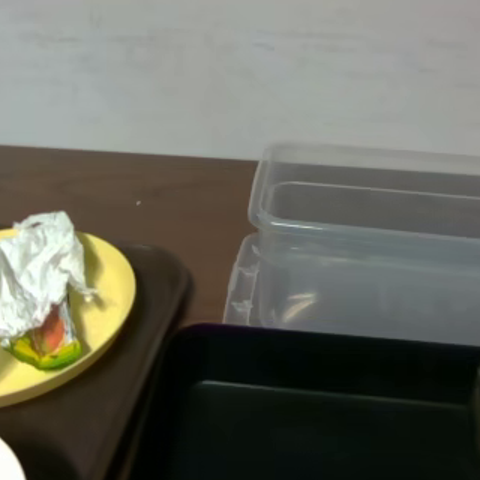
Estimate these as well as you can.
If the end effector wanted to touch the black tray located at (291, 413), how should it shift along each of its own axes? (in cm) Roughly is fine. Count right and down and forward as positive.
(4, 15, 15)
